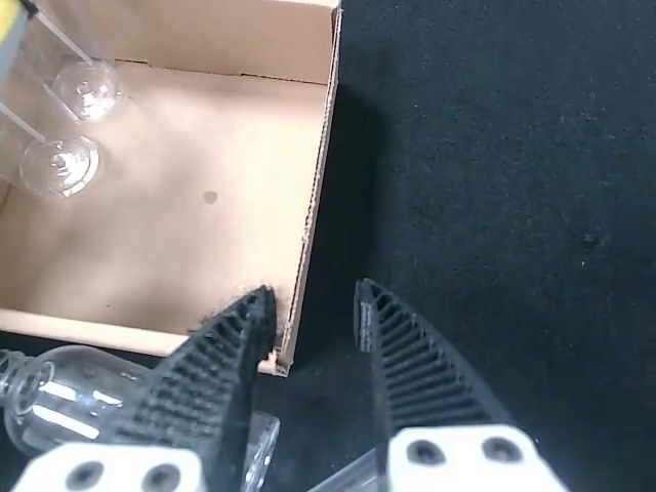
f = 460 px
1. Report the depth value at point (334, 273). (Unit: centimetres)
21.2 centimetres.
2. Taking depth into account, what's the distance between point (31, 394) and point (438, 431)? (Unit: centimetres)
About 15.2 centimetres, straight-line.
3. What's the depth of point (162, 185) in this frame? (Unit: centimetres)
Close to 22.8 centimetres.
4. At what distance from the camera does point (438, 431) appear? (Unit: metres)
Roughly 0.085 metres from the viewpoint.
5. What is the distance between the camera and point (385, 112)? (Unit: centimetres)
Maybe 23.9 centimetres.
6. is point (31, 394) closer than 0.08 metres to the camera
no
